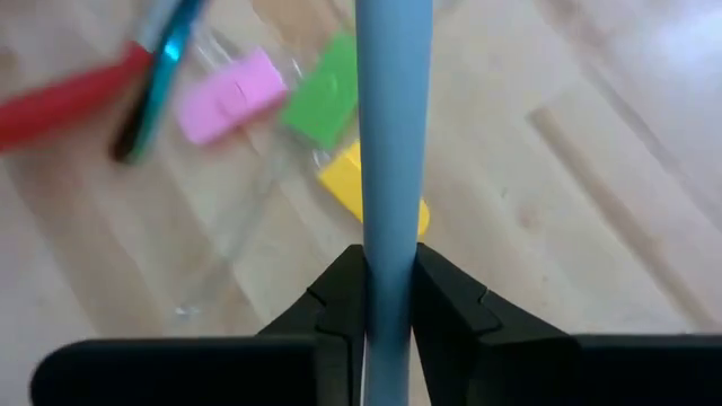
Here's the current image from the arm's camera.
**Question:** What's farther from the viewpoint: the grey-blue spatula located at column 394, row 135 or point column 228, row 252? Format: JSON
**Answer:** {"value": "point column 228, row 252"}

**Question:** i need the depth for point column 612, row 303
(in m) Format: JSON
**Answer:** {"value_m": 0.183}

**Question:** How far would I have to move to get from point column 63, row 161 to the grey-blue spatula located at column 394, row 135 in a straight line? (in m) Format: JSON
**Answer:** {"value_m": 0.220}

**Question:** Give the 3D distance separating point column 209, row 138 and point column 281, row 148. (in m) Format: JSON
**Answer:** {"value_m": 0.040}

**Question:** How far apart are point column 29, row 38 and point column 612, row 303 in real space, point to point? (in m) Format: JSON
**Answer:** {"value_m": 0.361}

